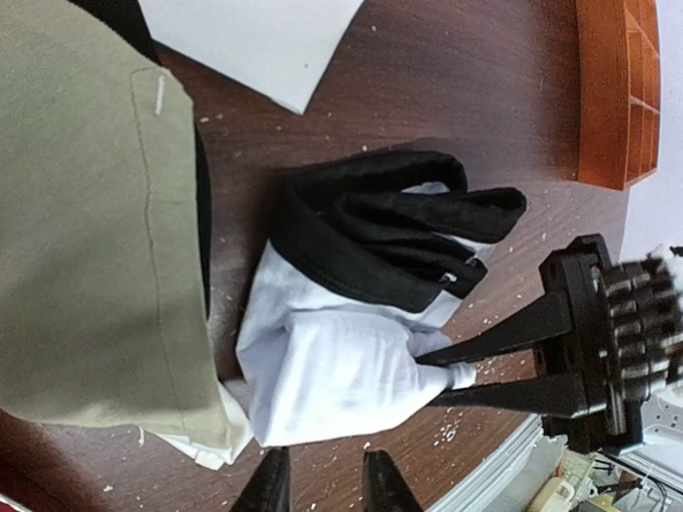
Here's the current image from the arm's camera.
The orange wooden divided tray near 617,18 is the target; the vertical direction the olive-beige garment near 75,310 needs to travel in the image is up.
Best lateral move for the gripper to clear the olive-beige garment near 75,310: right.
from the camera's view, the orange wooden divided tray near 617,18 is, relative to the olive-beige garment near 75,310, on the right.
